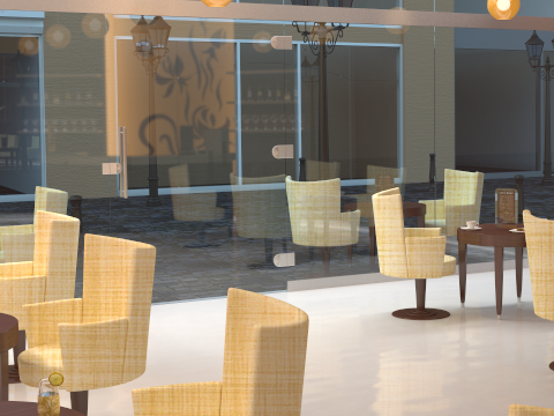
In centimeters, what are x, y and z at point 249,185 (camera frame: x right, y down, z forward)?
(-24, -21, 931)

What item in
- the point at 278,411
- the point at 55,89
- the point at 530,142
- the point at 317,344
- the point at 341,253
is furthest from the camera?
the point at 530,142

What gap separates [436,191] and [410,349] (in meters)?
3.28

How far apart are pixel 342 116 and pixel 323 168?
1.73ft

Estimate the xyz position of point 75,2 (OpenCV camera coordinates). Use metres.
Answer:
(-1.66, -1.69, 8.53)

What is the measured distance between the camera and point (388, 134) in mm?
9876

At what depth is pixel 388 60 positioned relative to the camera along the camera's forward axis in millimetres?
9808

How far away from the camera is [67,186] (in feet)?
28.3

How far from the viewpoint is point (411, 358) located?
689 centimetres

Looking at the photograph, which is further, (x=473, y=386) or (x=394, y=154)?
(x=394, y=154)

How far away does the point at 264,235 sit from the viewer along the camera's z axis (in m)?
9.42

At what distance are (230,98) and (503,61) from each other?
305 cm

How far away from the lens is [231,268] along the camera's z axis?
930 centimetres

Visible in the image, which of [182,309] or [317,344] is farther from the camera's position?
[182,309]

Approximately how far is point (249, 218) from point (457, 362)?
10.2 ft

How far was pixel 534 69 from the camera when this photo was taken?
1055 cm

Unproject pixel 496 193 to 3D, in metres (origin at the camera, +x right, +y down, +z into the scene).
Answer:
(1.84, -0.12, 8.47)

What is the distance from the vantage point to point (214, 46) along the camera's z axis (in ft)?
29.7

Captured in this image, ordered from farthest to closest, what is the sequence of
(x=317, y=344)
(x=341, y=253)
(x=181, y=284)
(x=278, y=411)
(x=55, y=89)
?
(x=341, y=253)
(x=181, y=284)
(x=55, y=89)
(x=317, y=344)
(x=278, y=411)

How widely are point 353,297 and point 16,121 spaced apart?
3257 mm

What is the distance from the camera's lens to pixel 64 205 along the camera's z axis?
8643mm

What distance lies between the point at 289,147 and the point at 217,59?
1.05 m

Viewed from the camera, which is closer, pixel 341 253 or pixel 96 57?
pixel 96 57
